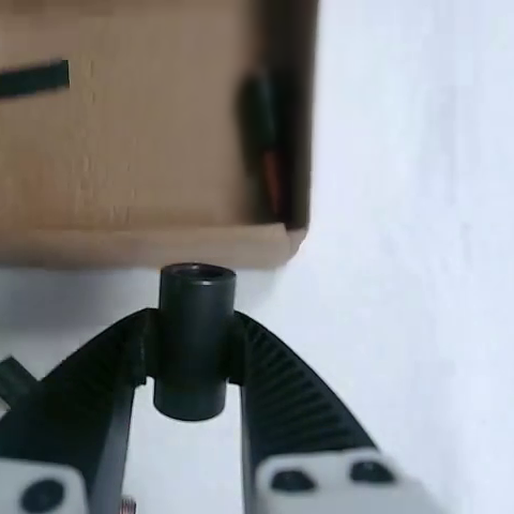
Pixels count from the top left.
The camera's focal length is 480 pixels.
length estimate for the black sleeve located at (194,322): 0.043 m
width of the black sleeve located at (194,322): 0.021 m
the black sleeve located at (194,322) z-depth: 0.126 m
